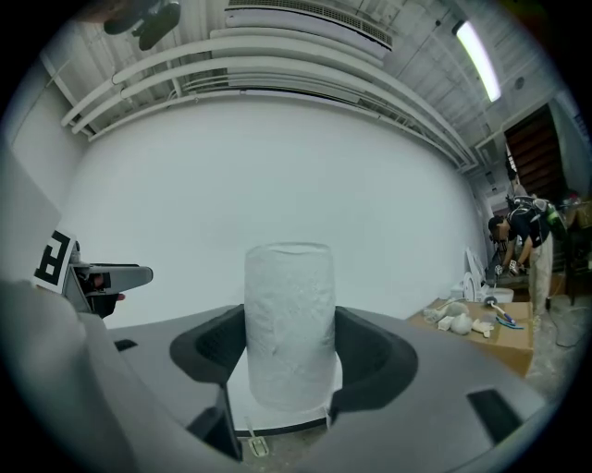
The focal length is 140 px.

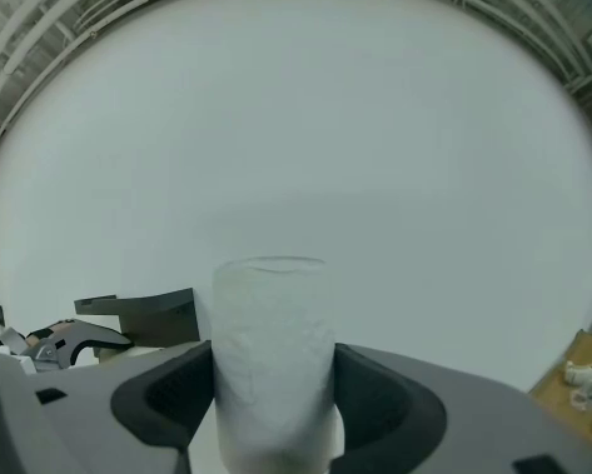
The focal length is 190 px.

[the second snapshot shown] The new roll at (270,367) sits 0.08 m from the camera.
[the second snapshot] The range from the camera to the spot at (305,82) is 0.33 m.
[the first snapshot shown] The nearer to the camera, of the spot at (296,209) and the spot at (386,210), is the spot at (296,209).
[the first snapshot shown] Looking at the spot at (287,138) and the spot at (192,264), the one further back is the spot at (287,138).
